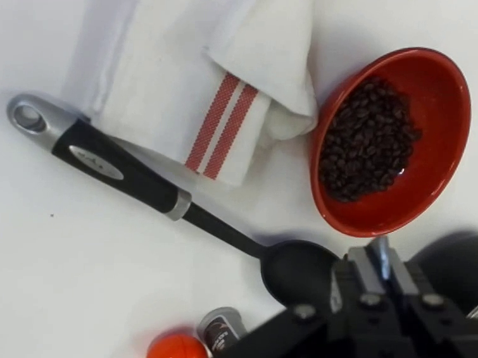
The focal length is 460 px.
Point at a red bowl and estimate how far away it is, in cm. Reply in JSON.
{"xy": [440, 126], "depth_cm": 41.9}
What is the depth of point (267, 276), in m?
0.44
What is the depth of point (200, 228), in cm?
38.6
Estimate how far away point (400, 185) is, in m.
0.45
